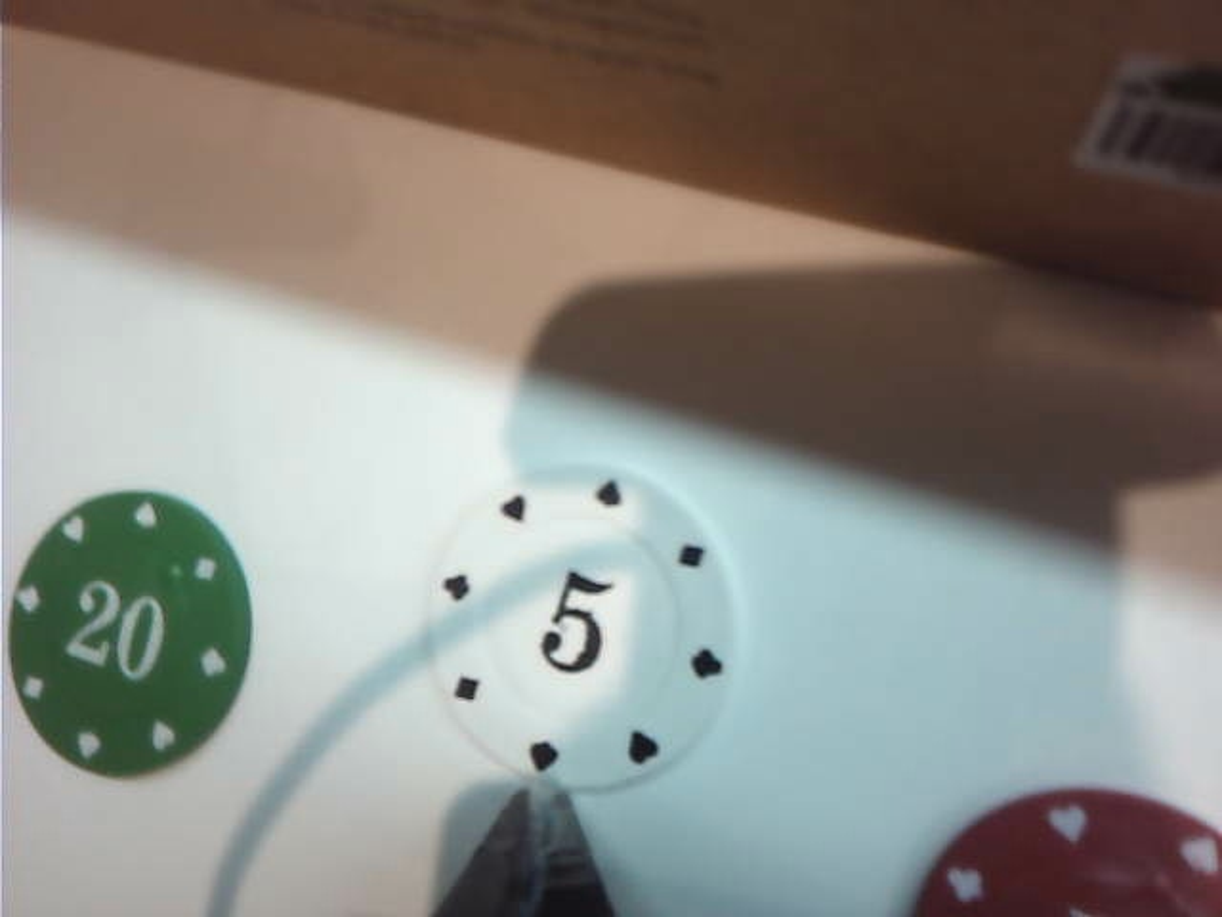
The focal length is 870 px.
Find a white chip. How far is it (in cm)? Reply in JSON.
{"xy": [583, 635], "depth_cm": 10.6}
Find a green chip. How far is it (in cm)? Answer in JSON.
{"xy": [128, 619], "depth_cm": 12.1}
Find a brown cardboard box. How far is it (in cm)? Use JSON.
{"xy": [930, 119], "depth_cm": 7.4}
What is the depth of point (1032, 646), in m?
0.094
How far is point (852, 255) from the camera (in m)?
0.102
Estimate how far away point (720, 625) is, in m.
0.102
